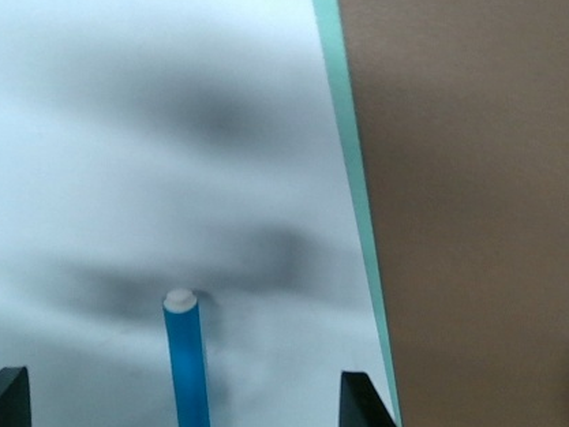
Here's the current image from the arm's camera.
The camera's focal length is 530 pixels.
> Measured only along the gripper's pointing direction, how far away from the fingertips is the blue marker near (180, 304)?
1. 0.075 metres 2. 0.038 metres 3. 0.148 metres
1. 0.075 metres
